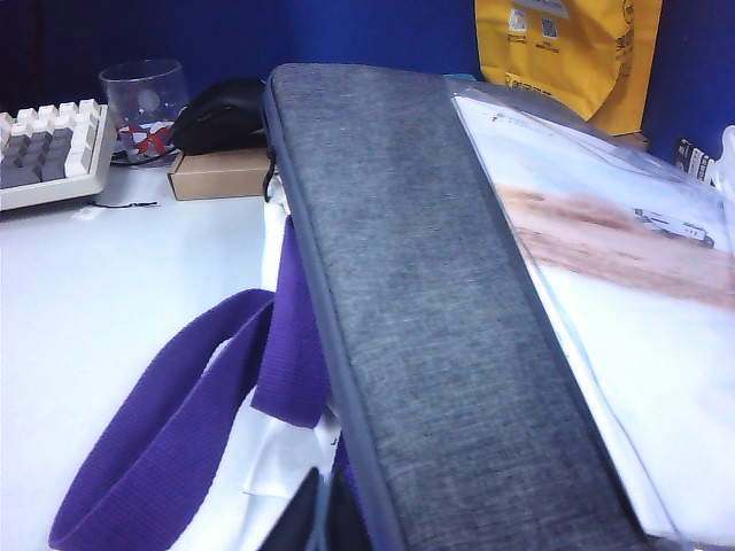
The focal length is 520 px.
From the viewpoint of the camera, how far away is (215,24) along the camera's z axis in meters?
0.560

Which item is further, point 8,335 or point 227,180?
point 227,180

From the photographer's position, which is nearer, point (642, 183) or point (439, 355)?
point (439, 355)

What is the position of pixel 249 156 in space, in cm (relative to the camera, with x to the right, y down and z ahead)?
(-11.8, -11.1, 49.6)

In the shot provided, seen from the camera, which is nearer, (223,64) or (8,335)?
(8,335)

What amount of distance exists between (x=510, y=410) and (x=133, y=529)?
13.3 cm

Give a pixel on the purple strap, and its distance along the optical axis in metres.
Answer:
[195, 425], 0.201 metres

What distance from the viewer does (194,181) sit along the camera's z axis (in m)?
0.477

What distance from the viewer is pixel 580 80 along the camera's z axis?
434 millimetres

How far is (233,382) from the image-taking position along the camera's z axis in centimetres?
22.1

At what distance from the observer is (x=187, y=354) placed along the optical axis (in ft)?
0.825

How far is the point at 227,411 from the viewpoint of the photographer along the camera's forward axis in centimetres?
21.4

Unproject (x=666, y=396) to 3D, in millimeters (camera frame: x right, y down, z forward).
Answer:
(97, 41, 175)

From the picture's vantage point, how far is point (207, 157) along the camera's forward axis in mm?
499

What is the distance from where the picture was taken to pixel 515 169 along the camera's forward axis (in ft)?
0.905

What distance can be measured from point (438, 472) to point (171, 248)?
0.334 meters

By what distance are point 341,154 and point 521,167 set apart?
0.321 feet

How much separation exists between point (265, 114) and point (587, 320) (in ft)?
0.792
